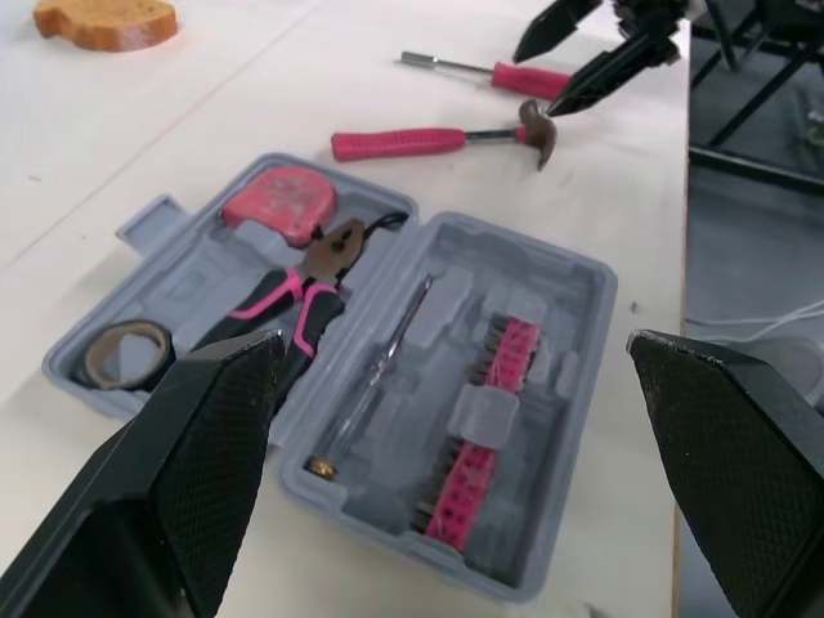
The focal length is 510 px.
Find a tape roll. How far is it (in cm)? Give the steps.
Pixel: (93, 376)
Opposite edges: (81, 355), (174, 355)
Size in the image = 174 - 81 = 93 px
Actual size ≈ 4.4 cm
Distance = focal length * actual size / size in the image = 510 * 4.4 / 93 = 24.1 cm
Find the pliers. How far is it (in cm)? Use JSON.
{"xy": [313, 280], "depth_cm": 28.6}
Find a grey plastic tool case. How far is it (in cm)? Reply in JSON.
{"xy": [491, 271], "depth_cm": 30.2}
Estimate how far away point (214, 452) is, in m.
0.068
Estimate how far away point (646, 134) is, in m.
0.431
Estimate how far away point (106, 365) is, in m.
0.247
